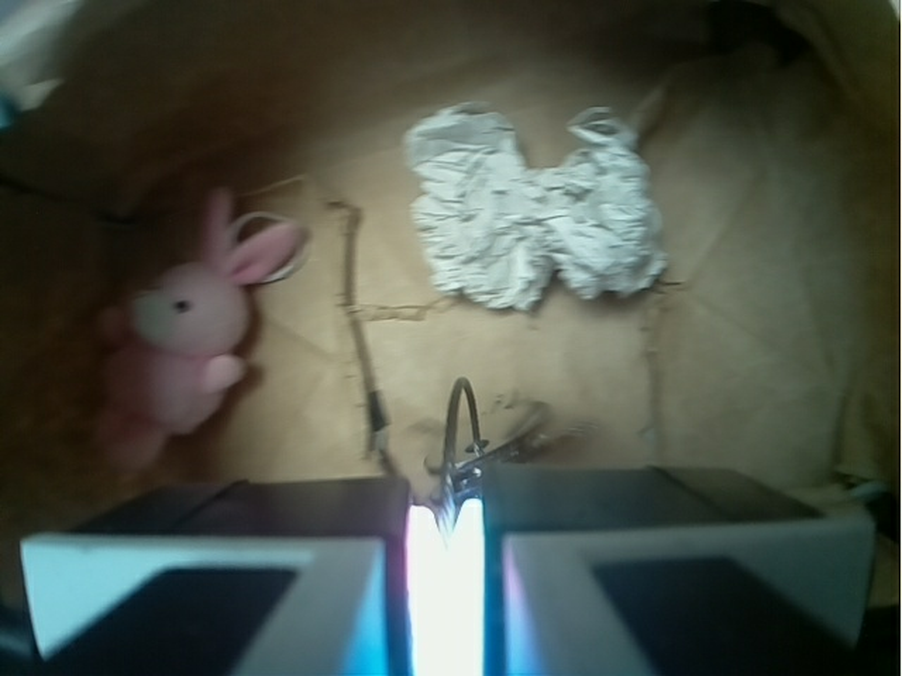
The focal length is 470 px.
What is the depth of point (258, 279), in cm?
17.6
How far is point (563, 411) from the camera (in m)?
0.167
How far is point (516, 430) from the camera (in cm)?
16.9
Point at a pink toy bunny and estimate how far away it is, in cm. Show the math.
Pixel: (171, 372)
Edge pixels: (97, 429), (285, 222)
Span in the image = √((285 - 97)² + (429 - 222)²) = 280 px
Real span ≈ 10.3 cm
Depth = focal length · real span / span in the image = 470 · 10.3 / 280 = 17.3 cm
